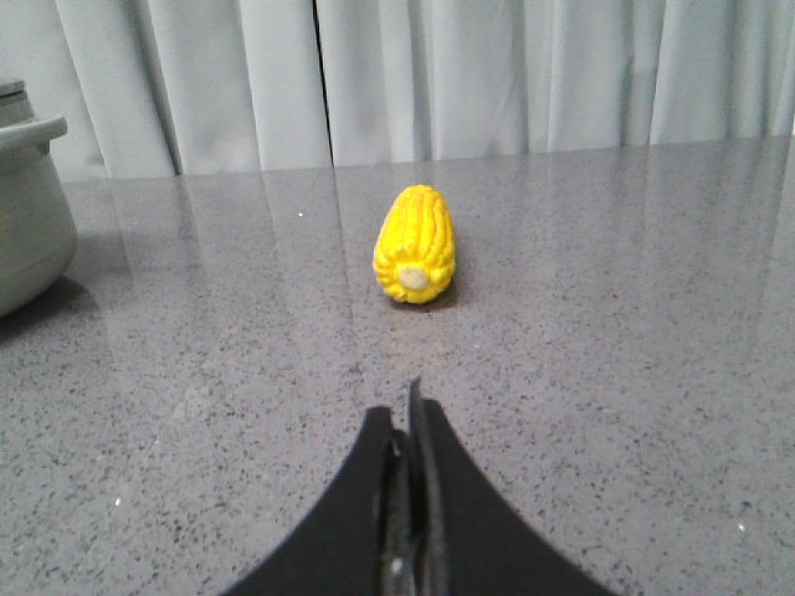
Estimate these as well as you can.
the yellow corn axial distance ahead of gripper:
25 cm
